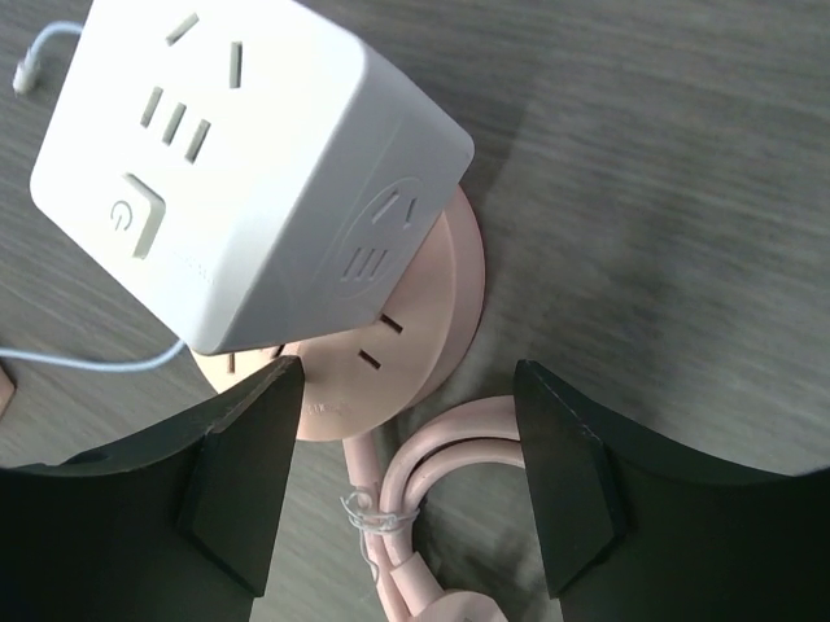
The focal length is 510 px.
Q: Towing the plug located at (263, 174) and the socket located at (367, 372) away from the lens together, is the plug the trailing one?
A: yes
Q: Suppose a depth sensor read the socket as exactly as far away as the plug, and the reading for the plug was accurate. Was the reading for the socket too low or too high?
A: too low
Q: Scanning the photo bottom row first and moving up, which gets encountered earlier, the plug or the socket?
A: the socket
